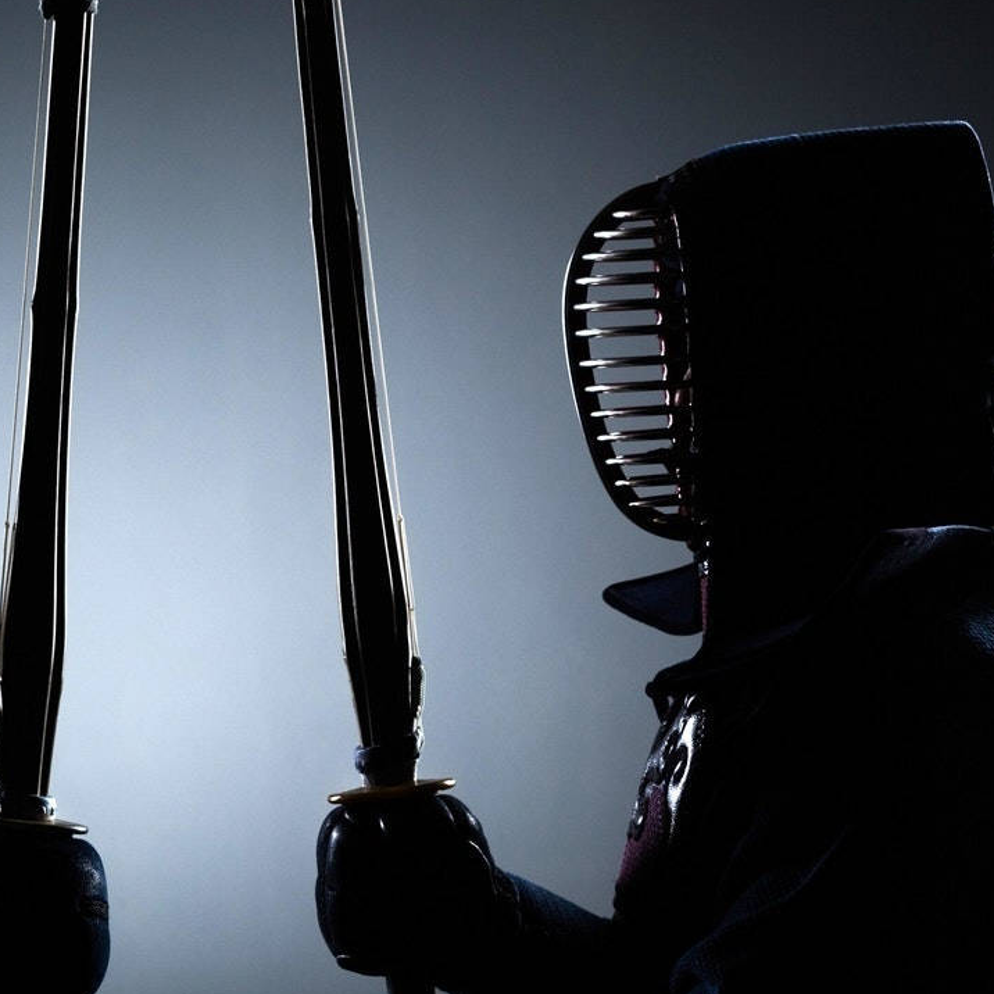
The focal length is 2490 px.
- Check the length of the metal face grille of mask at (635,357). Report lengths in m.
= 0.24
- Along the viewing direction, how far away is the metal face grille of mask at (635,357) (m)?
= 1.77
